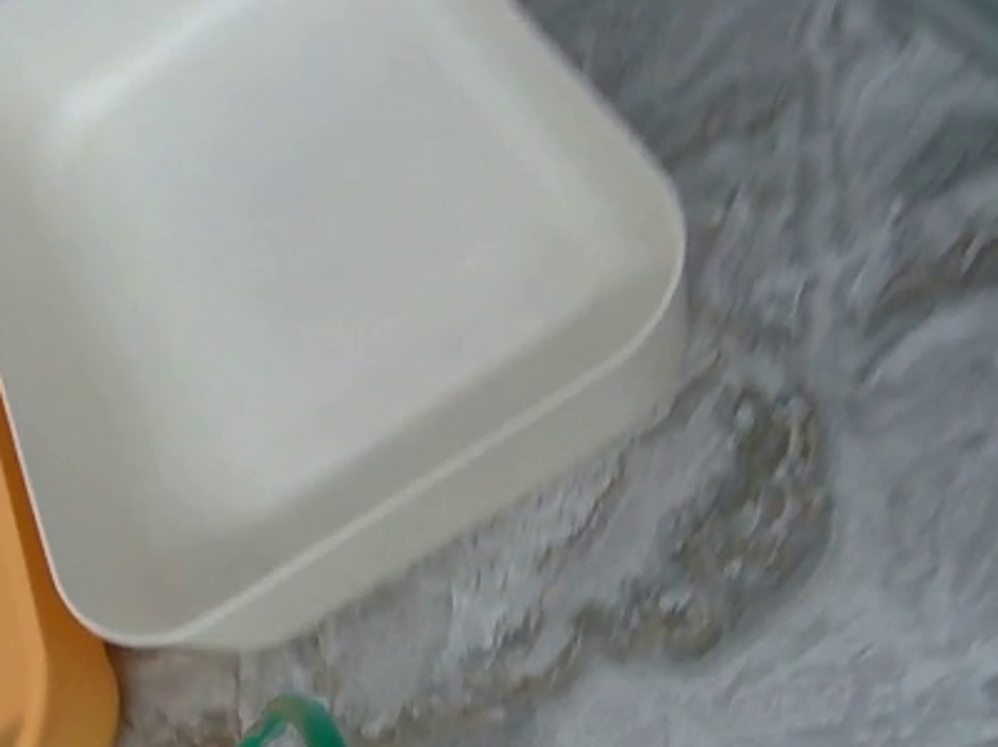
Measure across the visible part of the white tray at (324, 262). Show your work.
True size ~ 25.1 cm
Edge pixels: (3, 387), (553, 50)
Size in pixels = sqrt((553 - 3)**2 + (387 - 50)**2) = 645 px
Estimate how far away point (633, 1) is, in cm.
43.7
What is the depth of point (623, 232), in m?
0.381
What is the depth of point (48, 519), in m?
0.364
